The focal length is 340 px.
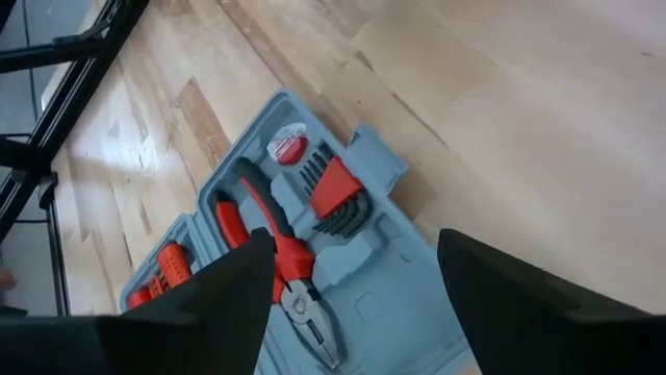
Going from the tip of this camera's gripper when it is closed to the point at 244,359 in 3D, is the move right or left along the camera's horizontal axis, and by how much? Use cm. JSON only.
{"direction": "left", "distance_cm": 3.0}

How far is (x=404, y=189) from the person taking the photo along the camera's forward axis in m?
0.21

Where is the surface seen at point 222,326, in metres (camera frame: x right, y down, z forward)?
(-0.021, 0.026, 0.064)

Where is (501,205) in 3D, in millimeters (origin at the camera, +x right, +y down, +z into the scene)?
(89, 9, 175)

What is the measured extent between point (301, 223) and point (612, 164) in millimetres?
166

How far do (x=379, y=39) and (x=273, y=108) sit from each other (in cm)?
9.1

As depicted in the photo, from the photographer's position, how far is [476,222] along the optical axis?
0.590ft

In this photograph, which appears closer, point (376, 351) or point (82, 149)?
point (376, 351)

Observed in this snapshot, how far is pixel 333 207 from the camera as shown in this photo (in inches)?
8.38

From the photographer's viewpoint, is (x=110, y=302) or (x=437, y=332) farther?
(x=110, y=302)

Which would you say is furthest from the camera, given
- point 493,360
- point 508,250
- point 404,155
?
point 404,155

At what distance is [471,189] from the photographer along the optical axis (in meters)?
0.18

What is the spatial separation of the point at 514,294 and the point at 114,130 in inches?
19.65

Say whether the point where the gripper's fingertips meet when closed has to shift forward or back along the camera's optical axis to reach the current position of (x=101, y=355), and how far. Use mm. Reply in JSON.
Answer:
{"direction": "back", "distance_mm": 73}

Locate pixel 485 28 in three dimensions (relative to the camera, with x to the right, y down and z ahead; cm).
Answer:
(9.1, -9.3, 19.6)

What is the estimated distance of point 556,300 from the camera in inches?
2.47

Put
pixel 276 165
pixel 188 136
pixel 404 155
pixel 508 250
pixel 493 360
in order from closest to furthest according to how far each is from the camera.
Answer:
pixel 493 360
pixel 508 250
pixel 404 155
pixel 276 165
pixel 188 136

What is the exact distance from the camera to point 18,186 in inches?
21.67

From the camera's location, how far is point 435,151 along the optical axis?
0.654 feet

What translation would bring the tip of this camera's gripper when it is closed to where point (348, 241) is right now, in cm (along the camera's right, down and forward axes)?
(0.1, 1.4, 10.1)

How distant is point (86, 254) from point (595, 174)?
510 mm

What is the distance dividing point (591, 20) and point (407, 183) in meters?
0.12

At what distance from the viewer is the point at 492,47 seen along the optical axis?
0.630 ft

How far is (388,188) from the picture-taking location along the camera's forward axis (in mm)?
179

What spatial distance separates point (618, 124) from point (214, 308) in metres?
0.19

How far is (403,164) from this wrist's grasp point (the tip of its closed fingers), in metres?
0.08

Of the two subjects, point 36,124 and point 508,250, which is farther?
point 36,124
